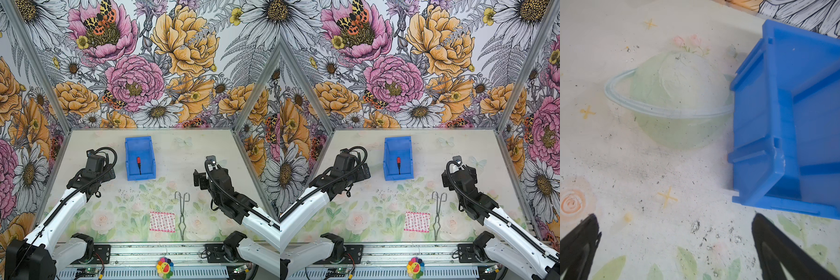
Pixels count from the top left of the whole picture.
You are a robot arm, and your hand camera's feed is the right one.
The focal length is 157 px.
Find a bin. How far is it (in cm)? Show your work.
Position in the image: (760, 121)
Edge pixels: (811, 215), (818, 34)
Span in pixels = √((818 − 811)² + (215 − 34)²) = 181 px
Actual span ≈ 24.1 cm
Distance from the camera = focal length × actual span / span in pixels = 157 × 24.1 / 181 = 20.9 cm
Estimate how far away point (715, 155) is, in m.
0.274
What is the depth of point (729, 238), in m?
0.242
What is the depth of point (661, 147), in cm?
26.5
